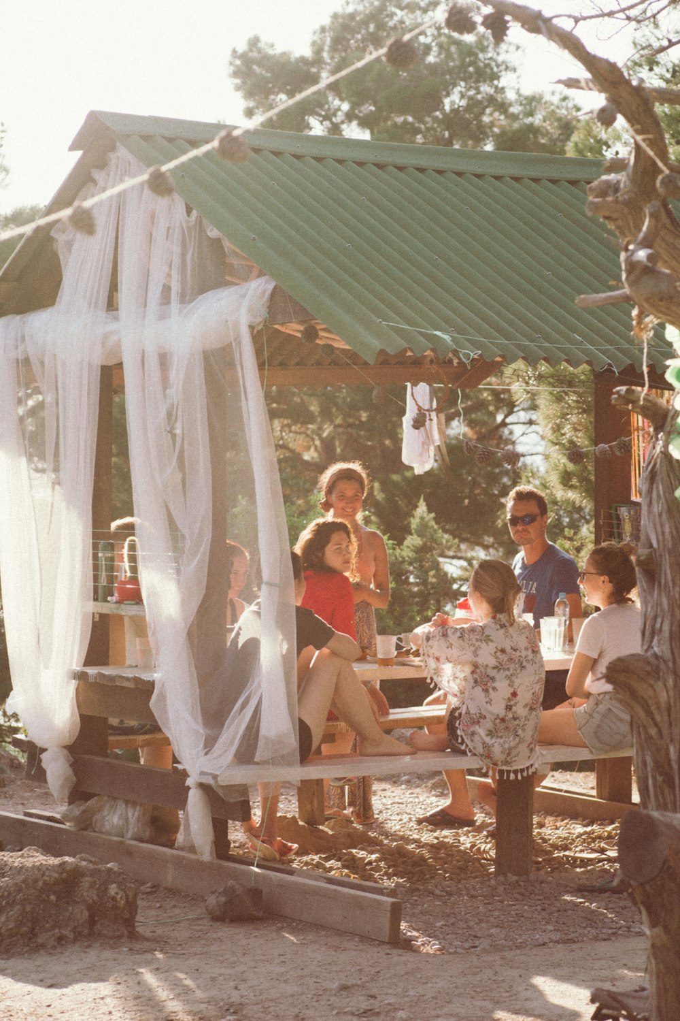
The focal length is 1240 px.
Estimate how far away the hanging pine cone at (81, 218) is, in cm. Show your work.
Endpoints: (81, 204), (81, 234)
Real span ≈ 10.0 cm
Span in the image = 234 - 204 = 30 px
Distance = focal length * real span / span in the image = 1240 * 10.0 / 30 = 413.3 cm
